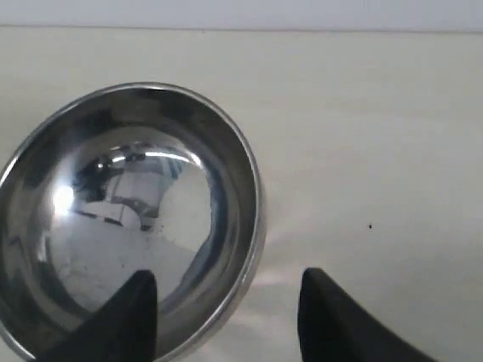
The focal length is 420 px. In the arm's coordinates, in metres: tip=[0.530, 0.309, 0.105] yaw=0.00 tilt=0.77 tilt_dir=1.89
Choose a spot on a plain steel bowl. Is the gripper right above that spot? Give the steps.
Plain steel bowl: at (137, 178)
Spot straight below the gripper: (282, 321)
Error right in the image ≈ -0.067 m
Error up in the image ≈ 0.070 m
Image right, in the arm's axes = (cos(yaw), sin(yaw)) = (cos(0.00), sin(0.00)) = (1.000, 0.000)
Image up, in the arm's axes = (-sin(yaw), cos(yaw)) = (0.000, 1.000)
Move = error right * image right + error up * image up = -0.067 * (1.000, 0.000) + 0.070 * (0.000, 1.000) = (-0.067, 0.070) m
Target = tip + move = (0.530, 0.309) + (-0.067, 0.070) = (0.463, 0.379) m
Length of the move = sqrt((-0.067)^2 + 0.070^2) = 0.097 m
Lined up (within 0.02 m)? 0.097 >= 0.02, so no
